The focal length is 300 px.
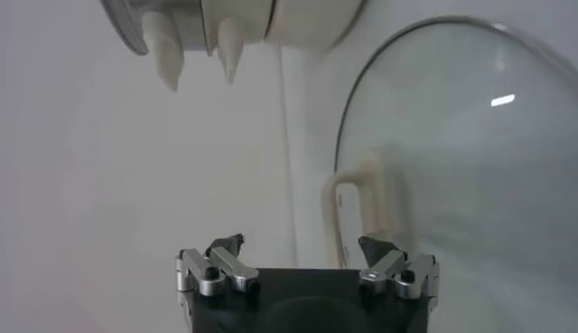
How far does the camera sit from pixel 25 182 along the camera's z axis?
1.706ft

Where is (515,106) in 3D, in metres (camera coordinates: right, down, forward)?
(0.118, -0.032, 0.155)

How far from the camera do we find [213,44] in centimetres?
27.3

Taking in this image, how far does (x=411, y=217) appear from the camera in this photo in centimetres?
24.6

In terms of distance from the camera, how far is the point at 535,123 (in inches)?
5.77

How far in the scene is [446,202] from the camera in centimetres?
20.7

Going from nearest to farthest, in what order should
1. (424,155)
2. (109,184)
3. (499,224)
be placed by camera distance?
(499,224), (424,155), (109,184)

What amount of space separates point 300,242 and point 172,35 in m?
0.445

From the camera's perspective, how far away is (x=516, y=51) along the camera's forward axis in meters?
0.152

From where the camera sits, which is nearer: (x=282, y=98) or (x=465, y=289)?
(x=465, y=289)

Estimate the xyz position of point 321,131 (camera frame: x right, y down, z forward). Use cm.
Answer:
(4.4, -5.1, 42.4)

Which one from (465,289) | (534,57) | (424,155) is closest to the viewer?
(534,57)

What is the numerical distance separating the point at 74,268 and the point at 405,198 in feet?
1.948

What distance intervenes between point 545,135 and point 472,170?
0.152ft

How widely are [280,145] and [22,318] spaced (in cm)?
56.0

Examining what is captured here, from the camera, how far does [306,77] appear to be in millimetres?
461

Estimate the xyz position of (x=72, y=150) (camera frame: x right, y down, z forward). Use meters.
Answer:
(-0.396, -0.031, 0.535)

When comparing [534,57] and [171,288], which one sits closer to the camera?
[534,57]

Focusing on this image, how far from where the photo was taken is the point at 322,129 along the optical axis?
1.378 feet

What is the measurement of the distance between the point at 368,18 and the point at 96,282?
622 millimetres

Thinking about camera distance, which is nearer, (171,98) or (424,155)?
(424,155)

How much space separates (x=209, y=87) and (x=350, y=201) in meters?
0.384

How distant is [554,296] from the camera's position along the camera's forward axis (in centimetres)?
14.6
